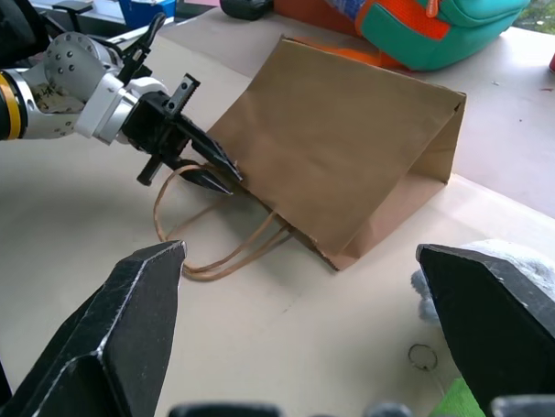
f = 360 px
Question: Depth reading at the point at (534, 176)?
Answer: About 0.334 m

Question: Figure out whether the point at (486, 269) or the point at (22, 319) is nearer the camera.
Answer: The point at (486, 269)

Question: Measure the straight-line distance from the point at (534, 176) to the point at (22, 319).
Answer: About 0.465 m

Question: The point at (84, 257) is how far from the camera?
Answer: About 0.322 m

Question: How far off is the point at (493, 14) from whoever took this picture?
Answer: About 0.479 m

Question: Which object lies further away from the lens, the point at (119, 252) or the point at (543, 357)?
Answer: The point at (119, 252)

